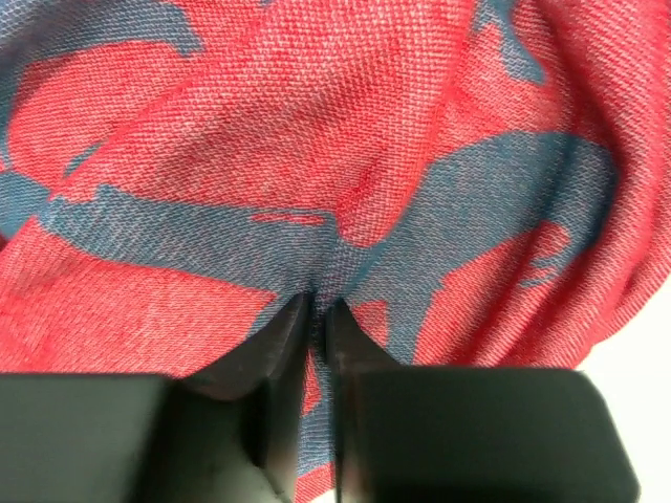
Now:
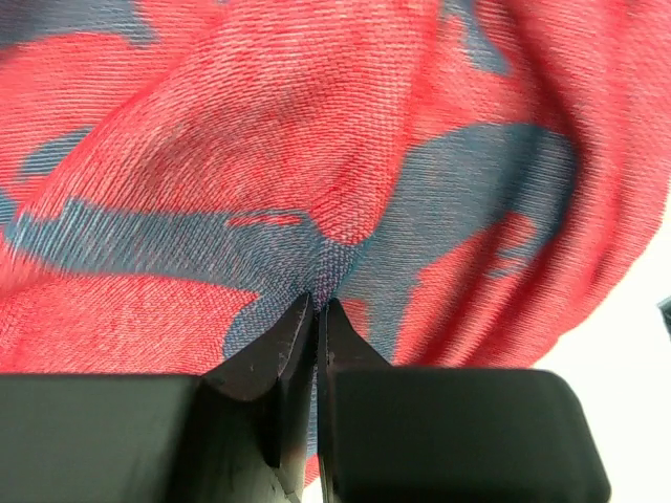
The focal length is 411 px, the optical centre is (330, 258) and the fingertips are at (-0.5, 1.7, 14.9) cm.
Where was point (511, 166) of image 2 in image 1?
[542, 174]
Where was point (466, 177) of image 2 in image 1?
[497, 185]
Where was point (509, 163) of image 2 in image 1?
[540, 172]
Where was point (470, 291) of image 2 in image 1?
[500, 300]
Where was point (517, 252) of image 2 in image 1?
[550, 261]
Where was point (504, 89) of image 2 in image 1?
[539, 98]
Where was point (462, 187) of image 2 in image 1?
[493, 194]
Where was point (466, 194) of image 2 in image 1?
[495, 201]
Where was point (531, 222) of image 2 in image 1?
[564, 232]
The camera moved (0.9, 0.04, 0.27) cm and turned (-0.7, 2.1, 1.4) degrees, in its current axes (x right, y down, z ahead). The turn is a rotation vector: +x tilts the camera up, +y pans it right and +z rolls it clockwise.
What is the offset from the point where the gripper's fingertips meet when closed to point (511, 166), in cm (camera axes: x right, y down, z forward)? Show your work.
Match in image 1: (542, 174)
Lens distortion: too large to triangulate
Estimated depth ~ 15.8 cm
Right of the camera = (x - centre x) * depth / focal length = (511 - 330) * 15.8 / 411 = 7.0 cm
Down from the camera = (y - centre y) * depth / focal length = (166 - 258) * 15.8 / 411 = -3.5 cm
From the fingertips = (right, down, depth) - fingertips = (7.0, -3.5, 15.8) - (-0.5, 1.7, 14.9) = (7.5, -5.2, 0.9) cm
Between the fingers? no
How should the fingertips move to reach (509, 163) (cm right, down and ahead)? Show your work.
Match in image 1: (540, 172)
Lens distortion: too large to triangulate
Estimated depth ~ 15.7 cm
Right of the camera = (x - centre x) * depth / focal length = (509 - 330) * 15.7 / 411 = 6.8 cm
Down from the camera = (y - centre y) * depth / focal length = (163 - 258) * 15.7 / 411 = -3.6 cm
From the fingertips = (right, down, depth) - fingertips = (6.8, -3.6, 15.7) - (-0.5, 1.7, 14.9) = (7.3, -5.3, 0.8) cm
Between the fingers? no
